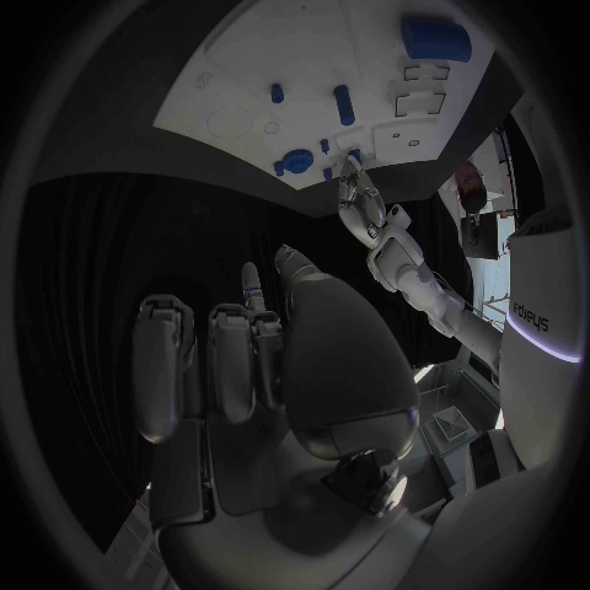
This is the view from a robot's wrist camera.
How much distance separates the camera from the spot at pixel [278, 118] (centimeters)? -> around 17.9cm
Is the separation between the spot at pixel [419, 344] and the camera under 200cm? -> yes
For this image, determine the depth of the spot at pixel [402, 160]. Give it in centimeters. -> around 28.2cm
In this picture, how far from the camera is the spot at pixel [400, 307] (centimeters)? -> around 106.3cm
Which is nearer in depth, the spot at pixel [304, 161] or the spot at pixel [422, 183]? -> the spot at pixel [304, 161]
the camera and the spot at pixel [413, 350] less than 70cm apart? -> no
